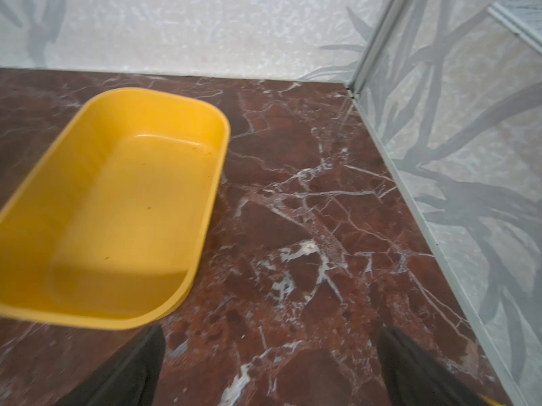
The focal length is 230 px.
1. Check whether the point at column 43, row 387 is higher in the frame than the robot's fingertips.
no
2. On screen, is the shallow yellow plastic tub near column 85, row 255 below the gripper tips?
no
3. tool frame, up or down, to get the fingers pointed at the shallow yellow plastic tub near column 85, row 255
down
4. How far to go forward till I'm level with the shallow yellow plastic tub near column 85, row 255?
around 12.2cm
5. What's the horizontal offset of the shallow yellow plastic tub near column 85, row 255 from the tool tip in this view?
18.9cm left
